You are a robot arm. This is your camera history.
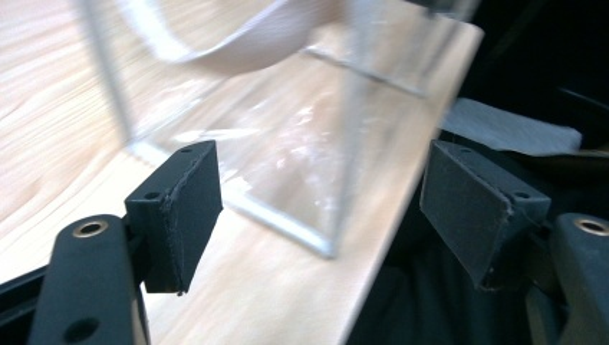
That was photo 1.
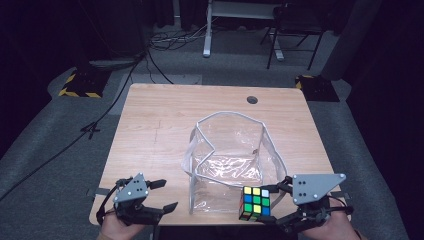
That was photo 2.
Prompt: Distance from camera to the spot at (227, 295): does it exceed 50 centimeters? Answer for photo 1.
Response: No

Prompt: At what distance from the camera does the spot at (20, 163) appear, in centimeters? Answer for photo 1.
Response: 25.3 centimeters

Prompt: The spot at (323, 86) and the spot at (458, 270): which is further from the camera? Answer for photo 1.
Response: The spot at (323, 86)

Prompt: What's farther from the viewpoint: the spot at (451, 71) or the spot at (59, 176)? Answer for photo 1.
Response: The spot at (451, 71)

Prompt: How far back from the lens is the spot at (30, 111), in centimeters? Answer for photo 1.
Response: 28.9 centimeters

